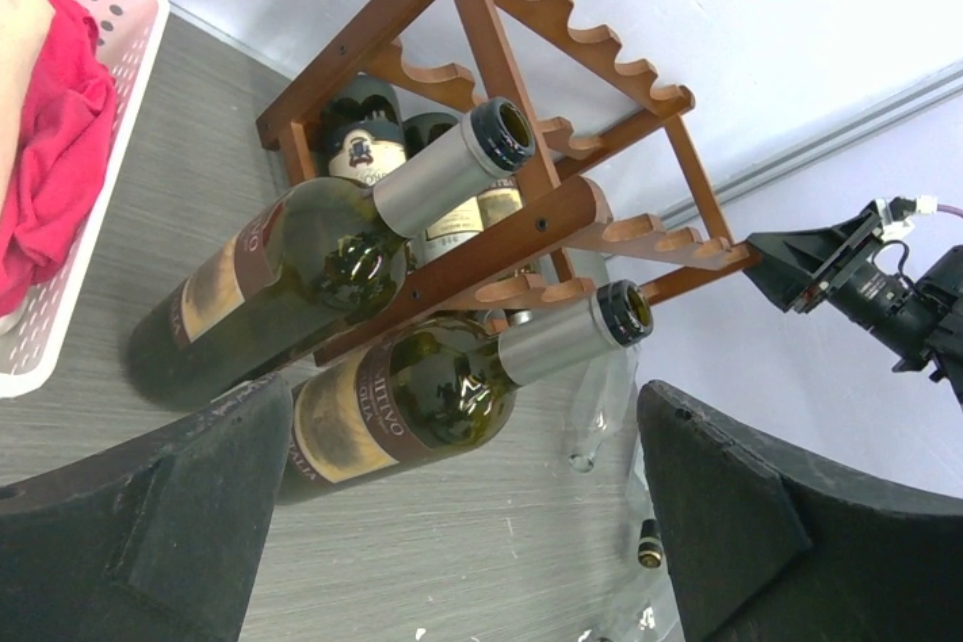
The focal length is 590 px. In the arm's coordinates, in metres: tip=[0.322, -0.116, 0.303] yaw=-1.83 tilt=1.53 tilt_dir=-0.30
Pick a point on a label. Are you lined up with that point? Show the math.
Label: at (355, 439)
Going straight down, the gripper lands at: (70, 574)
Offset right in the image: about 0.075 m
Offset up in the image: about 0.061 m
Image right, in the arm's axes = (cos(yaw), sin(yaw)) = (cos(-1.83), sin(-1.83)) = (-0.256, -0.967)
Image up, in the arm's axes = (-sin(yaw), cos(yaw)) = (0.967, -0.256)
Move = offset right * image right + offset up * image up = 0.075 * (-0.256, -0.967) + 0.061 * (0.967, -0.256) = (0.040, -0.088) m
Target = tip + move = (0.322, -0.116) + (0.040, -0.088) = (0.362, -0.204) m
Distance to move = sqrt(0.040^2 + (-0.088)^2) = 0.097 m
Lined up (within 0.02 m)? 0.097 >= 0.02, so no
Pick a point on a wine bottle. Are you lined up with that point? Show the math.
Wine bottle: at (363, 144)
Going straight down, the gripper lands at: (70, 574)
Offset right in the image: about 0.070 m
Offset up in the image: about 0.346 m
Image right, in the arm's axes = (cos(yaw), sin(yaw)) = (cos(-1.83), sin(-1.83)) = (-0.256, -0.967)
Image up, in the arm's axes = (-sin(yaw), cos(yaw)) = (0.967, -0.256)
Move = offset right * image right + offset up * image up = 0.070 * (-0.256, -0.967) + 0.346 * (0.967, -0.256) = (0.317, -0.156) m
Target = tip + move = (0.322, -0.116) + (0.317, -0.156) = (0.639, -0.272) m
Distance to move = sqrt(0.317^2 + (-0.156)^2) = 0.353 m
Lined up (within 0.02 m)? 0.353 >= 0.02, so no
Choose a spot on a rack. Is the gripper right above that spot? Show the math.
Rack: at (566, 218)
Going straight down, the gripper lands at: (70, 574)
Offset right in the image: about 0.113 m
Offset up in the image: about 0.173 m
Image right, in the arm's axes = (cos(yaw), sin(yaw)) = (cos(-1.83), sin(-1.83)) = (-0.256, -0.967)
Image up, in the arm's axes = (-sin(yaw), cos(yaw)) = (0.967, -0.256)
Move = offset right * image right + offset up * image up = 0.113 * (-0.256, -0.967) + 0.173 * (0.967, -0.256) = (0.138, -0.154) m
Target = tip + move = (0.322, -0.116) + (0.138, -0.154) = (0.460, -0.270) m
Distance to move = sqrt(0.138^2 + (-0.154)^2) = 0.207 m
Lined up (within 0.02 m)? 0.207 >= 0.02, so no
